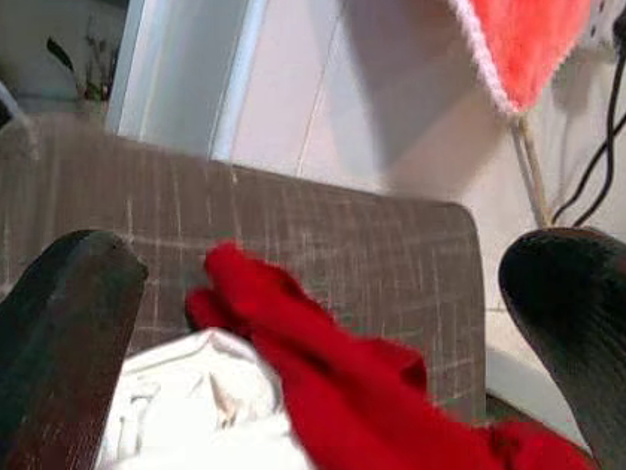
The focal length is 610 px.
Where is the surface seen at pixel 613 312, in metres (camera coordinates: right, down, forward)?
(0.038, 0.010, 0.079)

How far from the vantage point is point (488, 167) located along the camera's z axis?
54.0 cm

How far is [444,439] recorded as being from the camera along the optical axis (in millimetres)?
250

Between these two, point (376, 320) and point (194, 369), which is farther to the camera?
point (376, 320)

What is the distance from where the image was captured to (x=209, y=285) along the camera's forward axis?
1.092 feet

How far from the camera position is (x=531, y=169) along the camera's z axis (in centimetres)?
58.1

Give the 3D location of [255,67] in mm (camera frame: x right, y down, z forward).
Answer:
(-38, -110, 395)

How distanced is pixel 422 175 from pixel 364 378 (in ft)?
0.835

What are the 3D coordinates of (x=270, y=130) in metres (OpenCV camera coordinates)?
(-0.029, -0.072, 0.411)

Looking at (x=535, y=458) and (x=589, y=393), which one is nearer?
(x=589, y=393)

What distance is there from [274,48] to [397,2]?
0.103 m

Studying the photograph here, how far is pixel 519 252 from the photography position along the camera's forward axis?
10.0 centimetres

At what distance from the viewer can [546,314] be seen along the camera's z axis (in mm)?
95

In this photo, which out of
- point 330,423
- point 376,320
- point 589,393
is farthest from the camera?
point 376,320

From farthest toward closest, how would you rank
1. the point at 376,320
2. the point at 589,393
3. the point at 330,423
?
the point at 376,320 → the point at 330,423 → the point at 589,393

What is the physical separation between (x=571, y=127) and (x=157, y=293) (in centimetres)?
48.3

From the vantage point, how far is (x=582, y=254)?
8.7 cm

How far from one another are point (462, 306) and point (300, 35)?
0.747 feet

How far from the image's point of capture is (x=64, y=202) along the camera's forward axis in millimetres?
296

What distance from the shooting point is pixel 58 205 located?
294 mm

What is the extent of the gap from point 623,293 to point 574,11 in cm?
40.7

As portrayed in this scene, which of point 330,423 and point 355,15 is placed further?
point 355,15

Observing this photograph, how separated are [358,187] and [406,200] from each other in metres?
0.037
